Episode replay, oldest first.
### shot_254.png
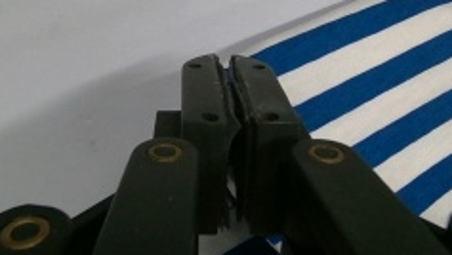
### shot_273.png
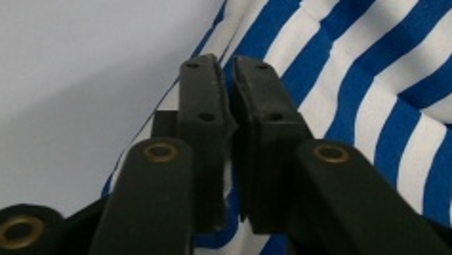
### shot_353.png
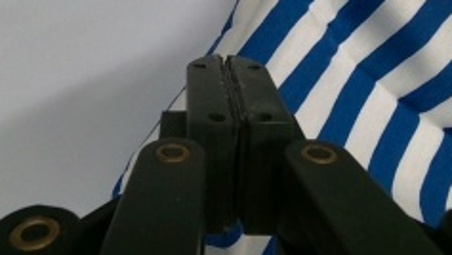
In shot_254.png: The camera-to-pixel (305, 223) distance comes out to 8 centimetres.
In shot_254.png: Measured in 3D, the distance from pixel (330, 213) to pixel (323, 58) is 9 centimetres.
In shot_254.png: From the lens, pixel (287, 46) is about 14 centimetres away.
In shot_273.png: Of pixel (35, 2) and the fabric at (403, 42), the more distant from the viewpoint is the fabric at (403, 42).
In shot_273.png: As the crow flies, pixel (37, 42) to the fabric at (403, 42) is 13 centimetres.
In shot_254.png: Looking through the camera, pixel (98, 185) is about 11 centimetres away.
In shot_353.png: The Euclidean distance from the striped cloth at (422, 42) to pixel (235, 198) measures 11 centimetres.
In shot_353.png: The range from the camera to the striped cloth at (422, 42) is 16 centimetres.
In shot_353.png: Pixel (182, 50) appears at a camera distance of 15 centimetres.
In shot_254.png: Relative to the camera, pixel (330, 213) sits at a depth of 6 centimetres.
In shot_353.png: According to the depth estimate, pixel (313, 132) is 14 centimetres from the camera.
